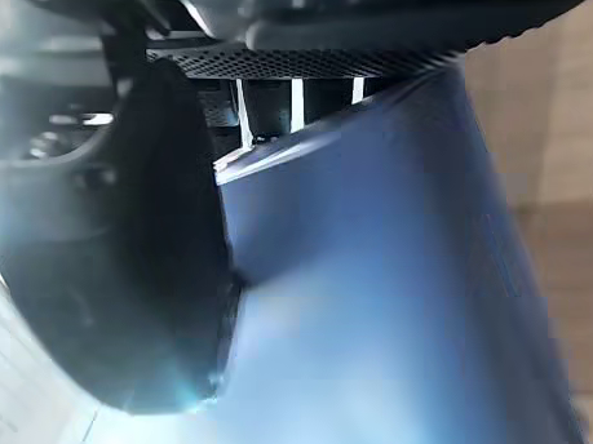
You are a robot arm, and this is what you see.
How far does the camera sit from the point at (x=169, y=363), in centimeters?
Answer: 6.4 cm
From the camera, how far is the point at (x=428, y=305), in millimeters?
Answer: 72 mm
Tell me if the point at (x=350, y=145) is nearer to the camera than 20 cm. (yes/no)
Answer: Yes
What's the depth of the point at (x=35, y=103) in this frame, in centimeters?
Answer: 4.6 cm
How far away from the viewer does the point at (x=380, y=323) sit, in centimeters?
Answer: 7.3 cm
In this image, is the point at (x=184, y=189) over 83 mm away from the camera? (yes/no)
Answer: No
